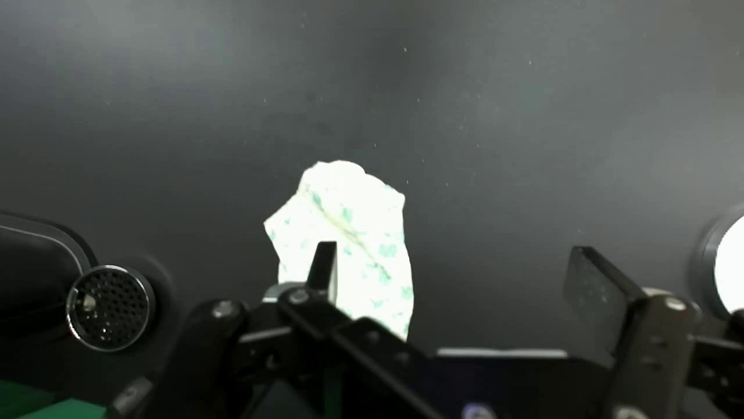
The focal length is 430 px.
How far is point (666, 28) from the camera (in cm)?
49.1
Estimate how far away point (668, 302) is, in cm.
11.5
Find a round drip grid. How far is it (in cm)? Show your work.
Pixel: (109, 297)
Opposite edges: (67, 298), (152, 319)
Span in pixels = √((152 - 67)² + (319 - 298)²) = 88 px
Actual span ≈ 9.4 cm
Distance = focal length × actual span / span in pixels = 430 × 9.4 / 88 = 45.9 cm
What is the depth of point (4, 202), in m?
0.49
